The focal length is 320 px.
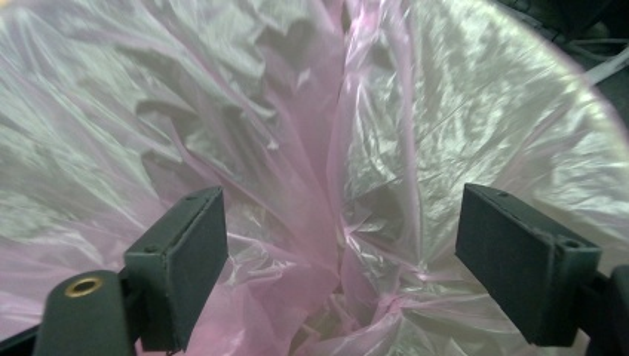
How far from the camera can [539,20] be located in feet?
5.105

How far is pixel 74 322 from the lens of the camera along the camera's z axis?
5.0 cm

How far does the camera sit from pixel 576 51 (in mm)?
1482

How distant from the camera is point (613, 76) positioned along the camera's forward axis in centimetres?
143.5

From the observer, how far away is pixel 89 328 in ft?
0.161

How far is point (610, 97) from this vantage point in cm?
137.7

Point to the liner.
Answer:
(327, 149)

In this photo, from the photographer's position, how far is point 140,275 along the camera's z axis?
6.3 centimetres

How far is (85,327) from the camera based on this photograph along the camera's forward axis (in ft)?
0.162
